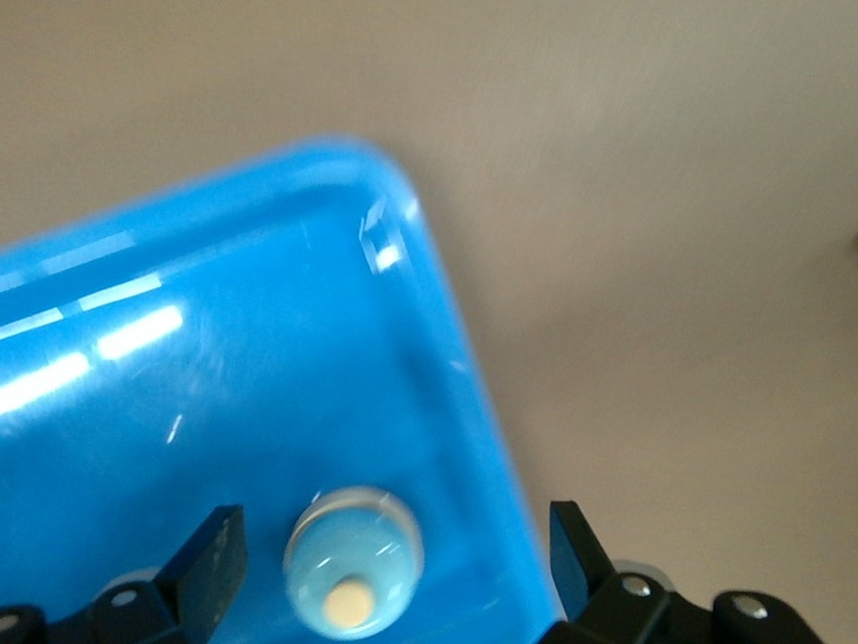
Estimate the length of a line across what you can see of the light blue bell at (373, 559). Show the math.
Real size ≈ 6.3 cm
Opposite edges: (285, 572), (424, 553)
Apparent size = √((424 − 285)² + (572 − 553)²) = 140 px
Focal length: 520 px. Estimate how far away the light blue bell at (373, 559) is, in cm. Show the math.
Depth = focal length × real size / apparent size = 520 × 6.3 / 140 = 23.4 cm
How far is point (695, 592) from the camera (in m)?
0.277
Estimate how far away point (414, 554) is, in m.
0.235
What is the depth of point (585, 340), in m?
0.253
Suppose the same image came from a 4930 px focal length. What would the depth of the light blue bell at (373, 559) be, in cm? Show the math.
Depth = focal length × real size / apparent size = 4930 × 6.3 / 140 = 221.8 cm
